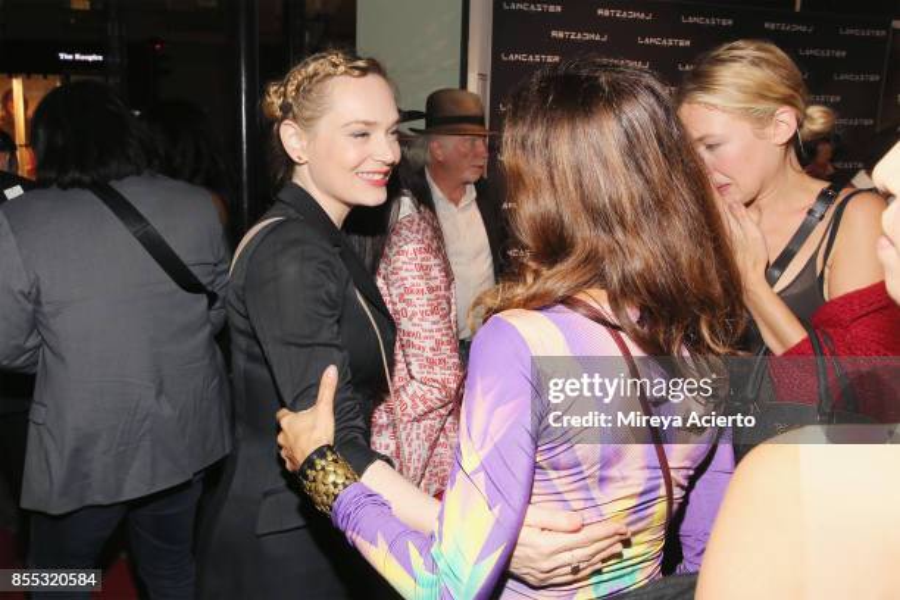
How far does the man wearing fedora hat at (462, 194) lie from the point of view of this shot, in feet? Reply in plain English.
Its depth is about 9.9ft.
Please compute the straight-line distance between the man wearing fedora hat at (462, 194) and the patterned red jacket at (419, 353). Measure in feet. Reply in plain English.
Close to 3.2ft.
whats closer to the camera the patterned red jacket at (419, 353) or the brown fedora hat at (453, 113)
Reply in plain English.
That's the patterned red jacket.
